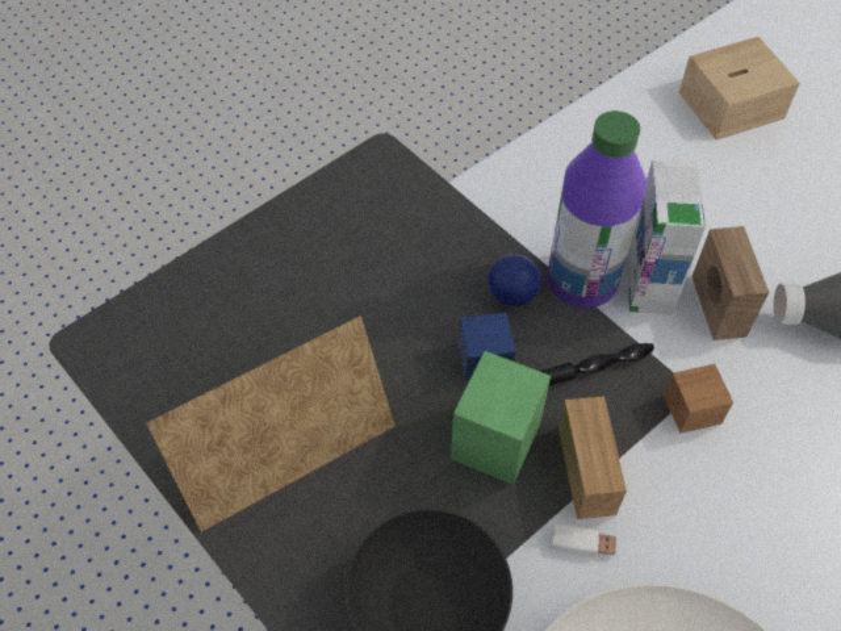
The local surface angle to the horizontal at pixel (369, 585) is 41°.
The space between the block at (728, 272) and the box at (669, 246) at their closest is 0.018 m.
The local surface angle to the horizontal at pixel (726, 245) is 0°.
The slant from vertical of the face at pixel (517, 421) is 90°.
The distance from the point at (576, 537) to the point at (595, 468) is 0.048 m.
